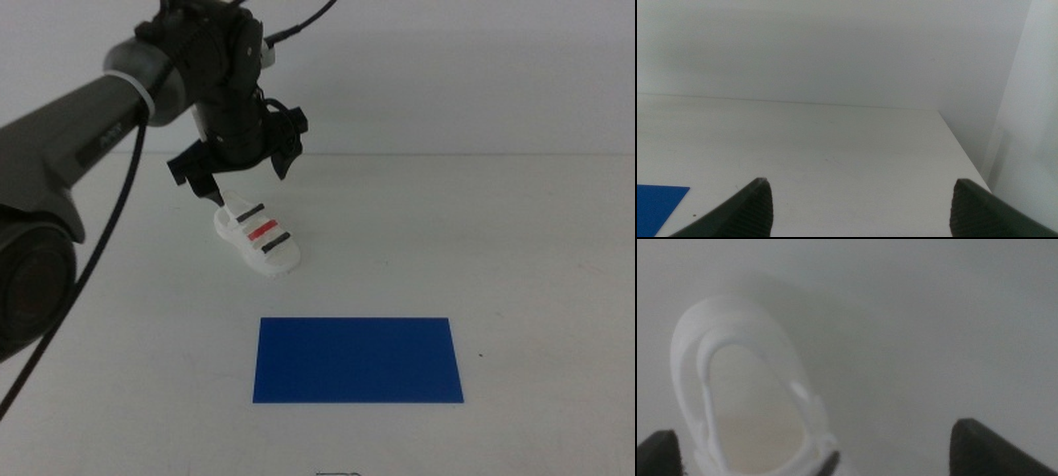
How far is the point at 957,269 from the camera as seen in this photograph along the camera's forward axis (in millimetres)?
218

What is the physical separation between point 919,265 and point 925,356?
0.042 meters

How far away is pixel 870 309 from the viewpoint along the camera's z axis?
0.203 meters

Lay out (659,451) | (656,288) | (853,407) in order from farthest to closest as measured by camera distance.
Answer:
1. (853,407)
2. (656,288)
3. (659,451)

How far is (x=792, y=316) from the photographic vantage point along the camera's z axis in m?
0.193

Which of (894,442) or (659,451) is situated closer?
(659,451)

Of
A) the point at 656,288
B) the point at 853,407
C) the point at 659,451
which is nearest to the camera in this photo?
the point at 659,451

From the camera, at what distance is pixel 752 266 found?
7.45 inches

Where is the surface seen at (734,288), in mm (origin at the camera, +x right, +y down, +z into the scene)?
(-46, -28, 187)

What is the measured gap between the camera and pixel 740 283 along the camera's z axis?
7.39 inches

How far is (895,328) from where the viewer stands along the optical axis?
20.7 cm

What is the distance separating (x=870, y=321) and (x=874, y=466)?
63 mm

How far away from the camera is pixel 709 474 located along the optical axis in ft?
0.609

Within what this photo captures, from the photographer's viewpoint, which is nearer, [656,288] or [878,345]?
[656,288]

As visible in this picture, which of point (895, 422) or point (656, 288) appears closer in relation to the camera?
point (656, 288)

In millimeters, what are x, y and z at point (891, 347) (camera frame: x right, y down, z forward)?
(19, -4, 206)

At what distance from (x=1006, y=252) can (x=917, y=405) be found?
8.3 centimetres

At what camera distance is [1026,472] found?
91 millimetres

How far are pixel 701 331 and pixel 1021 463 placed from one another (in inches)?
5.14

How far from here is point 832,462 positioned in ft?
0.550

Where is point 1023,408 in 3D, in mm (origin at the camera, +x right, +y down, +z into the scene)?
(82, 24, 226)

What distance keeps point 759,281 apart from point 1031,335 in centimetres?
13.0

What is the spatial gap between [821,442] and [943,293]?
87 mm
